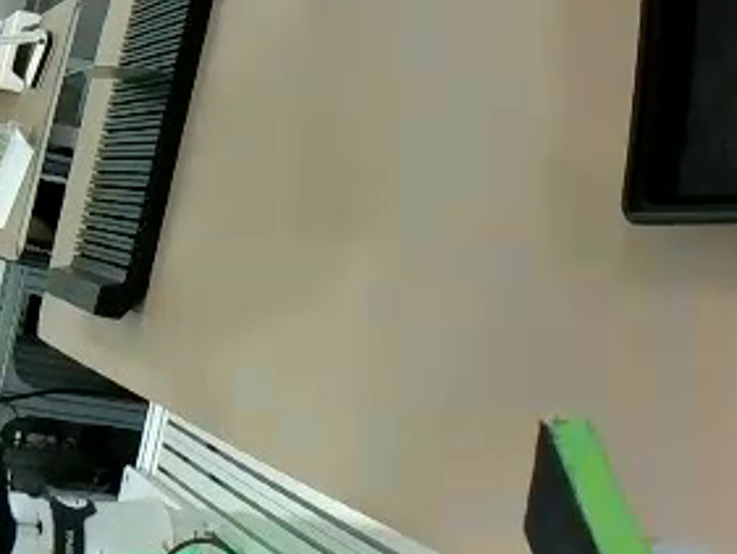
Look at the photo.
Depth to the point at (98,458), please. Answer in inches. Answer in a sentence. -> Seen from the camera, the point at (98,458) lies at a depth of 101.8 in.
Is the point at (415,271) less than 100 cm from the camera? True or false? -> true
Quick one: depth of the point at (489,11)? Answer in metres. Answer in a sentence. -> The point at (489,11) appears at a camera distance of 0.563 m.
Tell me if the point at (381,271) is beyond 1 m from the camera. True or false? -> false
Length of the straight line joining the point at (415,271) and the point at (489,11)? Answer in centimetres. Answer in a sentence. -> In the real scene, the point at (415,271) and the point at (489,11) are separated by 16.6 cm, point to point.
